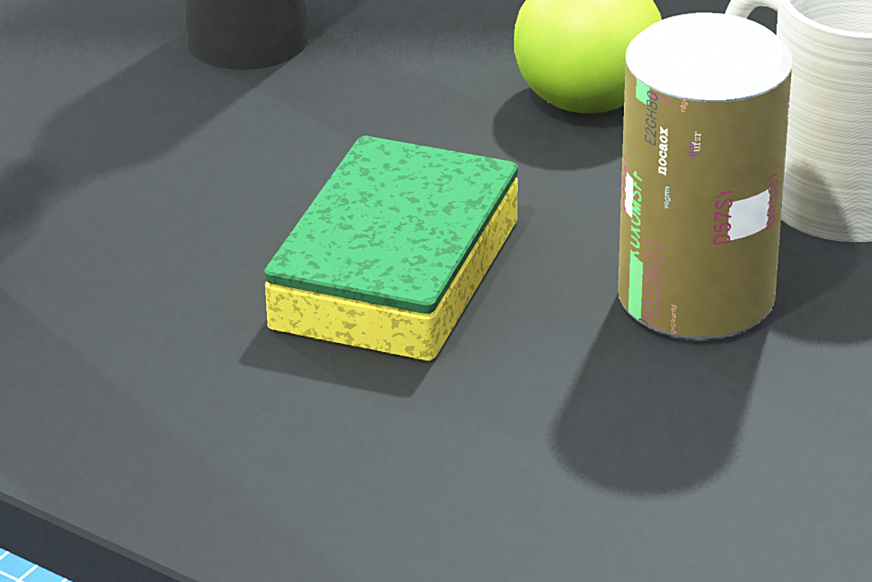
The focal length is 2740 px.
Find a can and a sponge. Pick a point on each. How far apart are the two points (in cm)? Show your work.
Can: at (703, 175), depth ≈ 108.2 cm
Sponge: at (392, 247), depth ≈ 113.7 cm
Difference across the image ≈ 12.7 cm
Depth difference = 113.7 - 108.2 = 5.5 cm
Distance = √(difference across the image² + depth difference²) = √(12.7² + 5.5²) = 13.8 cm
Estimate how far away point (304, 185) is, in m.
1.234
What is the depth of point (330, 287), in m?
1.116
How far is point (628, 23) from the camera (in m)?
1.245
